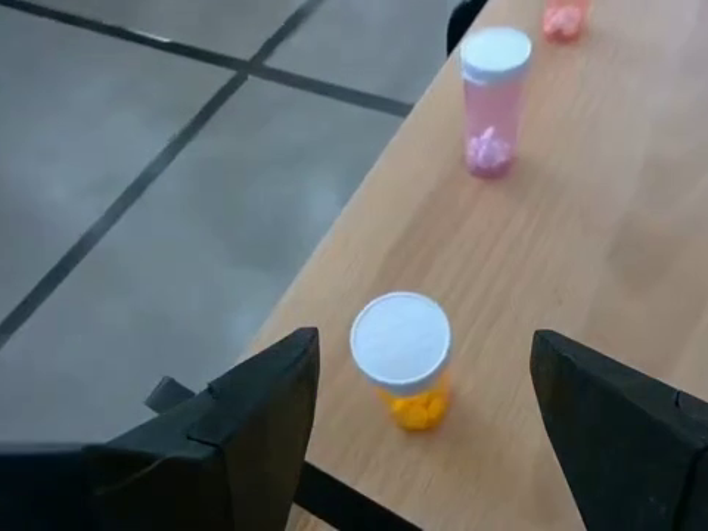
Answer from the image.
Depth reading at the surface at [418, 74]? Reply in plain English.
The estimated depth of the surface at [418, 74] from the camera is 1.72 m.
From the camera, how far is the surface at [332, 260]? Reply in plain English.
The estimated depth of the surface at [332, 260] from the camera is 0.21 m.
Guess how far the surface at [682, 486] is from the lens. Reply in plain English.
The surface at [682, 486] sits 0.06 m from the camera.
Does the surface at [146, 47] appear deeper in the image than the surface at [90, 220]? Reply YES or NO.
YES
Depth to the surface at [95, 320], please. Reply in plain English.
In camera coordinates, the surface at [95, 320] has a depth of 1.42 m.
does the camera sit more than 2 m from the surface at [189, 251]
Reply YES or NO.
NO
